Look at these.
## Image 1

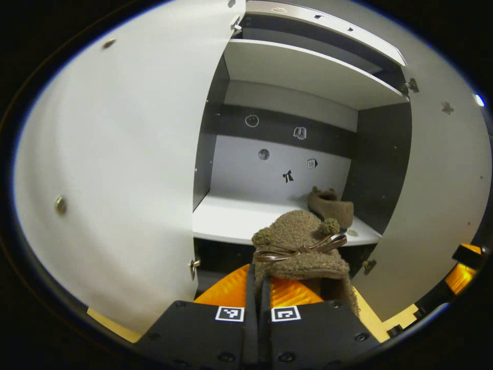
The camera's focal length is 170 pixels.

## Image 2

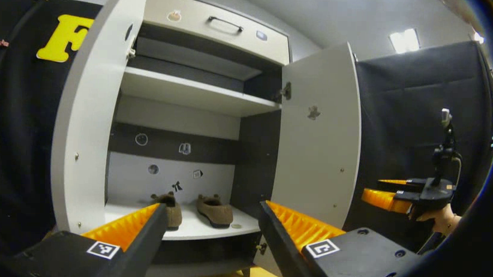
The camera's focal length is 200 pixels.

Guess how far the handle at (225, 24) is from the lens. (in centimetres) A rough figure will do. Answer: 47cm.
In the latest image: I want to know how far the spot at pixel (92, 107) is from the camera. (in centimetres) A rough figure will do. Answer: 18cm.
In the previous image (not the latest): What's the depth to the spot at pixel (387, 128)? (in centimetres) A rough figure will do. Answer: 31cm.
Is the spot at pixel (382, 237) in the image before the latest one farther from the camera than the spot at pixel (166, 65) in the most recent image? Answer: No.
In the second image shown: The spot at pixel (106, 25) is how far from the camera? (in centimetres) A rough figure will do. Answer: 12cm.
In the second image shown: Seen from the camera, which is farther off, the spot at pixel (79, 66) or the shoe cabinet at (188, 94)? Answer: The shoe cabinet at (188, 94).
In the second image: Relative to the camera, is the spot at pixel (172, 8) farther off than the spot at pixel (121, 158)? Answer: No.
